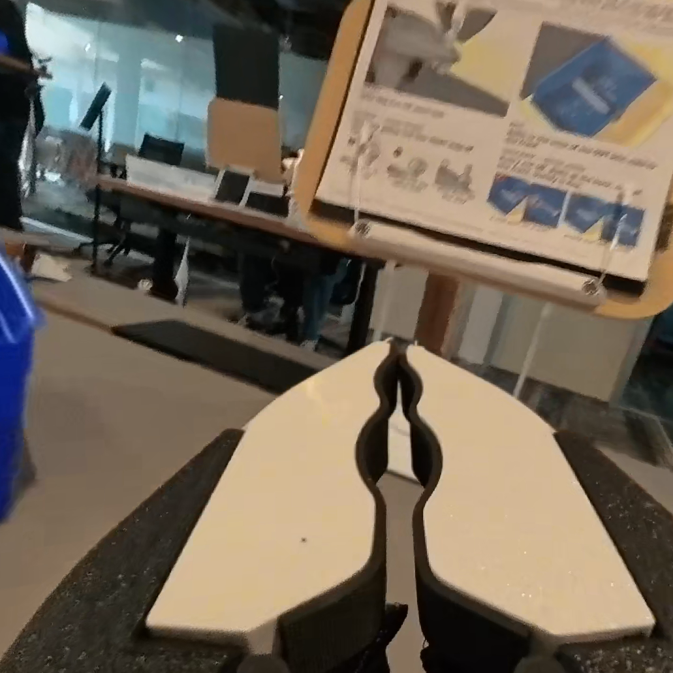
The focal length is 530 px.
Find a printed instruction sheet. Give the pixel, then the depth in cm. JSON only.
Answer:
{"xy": [542, 21], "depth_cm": 44.9}

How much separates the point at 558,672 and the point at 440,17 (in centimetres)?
52.4

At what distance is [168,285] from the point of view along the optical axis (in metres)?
2.720

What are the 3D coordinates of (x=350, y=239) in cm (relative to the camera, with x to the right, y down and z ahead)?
(1.6, -7.9, 45.7)

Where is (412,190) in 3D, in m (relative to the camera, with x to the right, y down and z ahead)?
(0.069, -0.121, 0.456)

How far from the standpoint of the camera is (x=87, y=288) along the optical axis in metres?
0.764

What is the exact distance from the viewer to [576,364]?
11.789 feet

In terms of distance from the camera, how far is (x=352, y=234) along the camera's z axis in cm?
45.1

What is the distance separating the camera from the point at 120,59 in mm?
5093

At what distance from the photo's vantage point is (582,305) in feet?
1.362

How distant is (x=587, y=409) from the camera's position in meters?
3.264

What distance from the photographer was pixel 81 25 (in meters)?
5.220
